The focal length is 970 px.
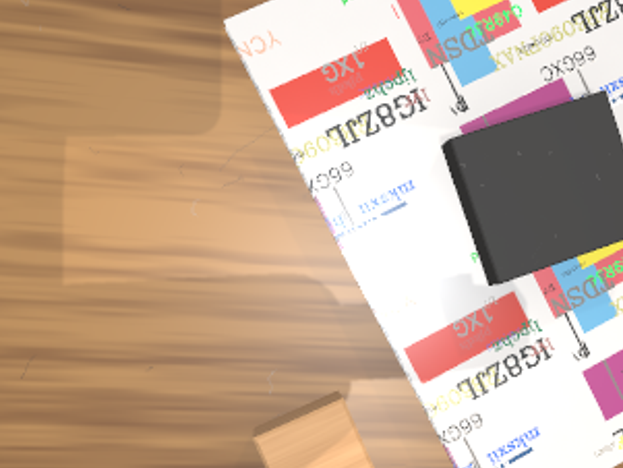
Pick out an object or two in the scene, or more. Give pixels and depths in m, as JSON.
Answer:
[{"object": "block", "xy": [315, 456], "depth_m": 0.377}, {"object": "box", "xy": [545, 187], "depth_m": 0.392}, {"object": "book", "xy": [396, 216], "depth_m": 0.411}]

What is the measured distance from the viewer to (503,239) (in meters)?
0.390

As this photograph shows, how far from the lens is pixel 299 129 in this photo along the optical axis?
0.412 m

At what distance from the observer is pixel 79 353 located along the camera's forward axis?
0.414 meters

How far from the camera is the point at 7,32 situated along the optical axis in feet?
1.388
